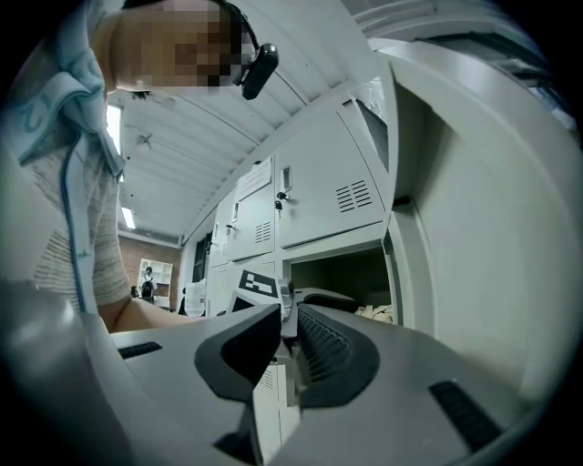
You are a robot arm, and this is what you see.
Does the gap between the lens and the spot at 194,177 exceed 300 cm? No.
Does the gap between the lens and the spot at 170,177 exceed 400 cm? No.
Does the gap between the lens and the spot at 210,243 exceed 200 cm? No.
Does the gap between the lens and the spot at 263,253 exceed 93 cm? No.
Does the gap between the lens and the spot at 400,311 exceed 40 cm? No.
Does the gap between the lens and the spot at 181,136 exceed 50 cm? Yes.
Give me the depth of the spot at 342,167. Answer in cm. Just the number. 30.0
